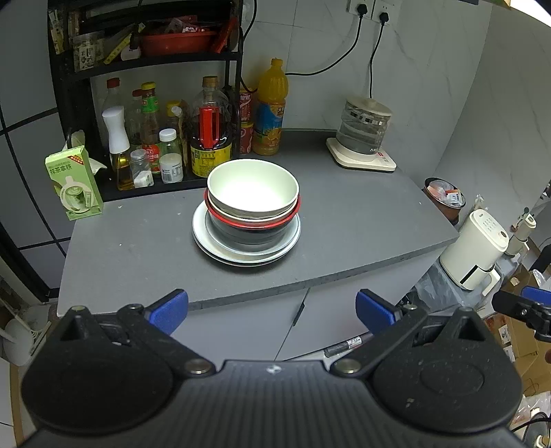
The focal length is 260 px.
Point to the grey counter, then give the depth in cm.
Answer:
[344,221], 56.7 cm

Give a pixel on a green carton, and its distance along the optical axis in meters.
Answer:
[74,183], 0.406 meters

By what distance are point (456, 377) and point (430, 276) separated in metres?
0.99

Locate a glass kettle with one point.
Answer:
(363, 133)

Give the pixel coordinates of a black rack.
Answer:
[69,103]

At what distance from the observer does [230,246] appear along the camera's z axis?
0.42 m

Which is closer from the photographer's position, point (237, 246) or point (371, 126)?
point (237, 246)

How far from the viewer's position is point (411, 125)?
35.35 inches

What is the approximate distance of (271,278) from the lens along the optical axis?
444 mm

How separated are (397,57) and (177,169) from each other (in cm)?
79.0

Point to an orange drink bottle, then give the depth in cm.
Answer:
(270, 110), 61.6 cm

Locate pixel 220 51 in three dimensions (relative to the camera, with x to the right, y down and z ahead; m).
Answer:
(-0.105, -0.351, 0.405)

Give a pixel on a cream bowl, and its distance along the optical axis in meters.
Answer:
[253, 190], 0.458 meters

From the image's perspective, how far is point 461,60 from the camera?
685 mm

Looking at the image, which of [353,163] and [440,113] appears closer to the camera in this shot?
[353,163]

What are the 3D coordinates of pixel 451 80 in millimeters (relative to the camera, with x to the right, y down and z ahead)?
(761, -646, 760)

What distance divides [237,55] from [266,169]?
0.795ft

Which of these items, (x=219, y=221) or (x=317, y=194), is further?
(x=317, y=194)

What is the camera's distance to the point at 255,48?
551 mm

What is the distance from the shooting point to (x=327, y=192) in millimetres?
631

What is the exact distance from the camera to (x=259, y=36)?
0.53 meters

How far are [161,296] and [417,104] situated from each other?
1.07 metres

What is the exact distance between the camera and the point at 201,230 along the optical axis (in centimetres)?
44.4
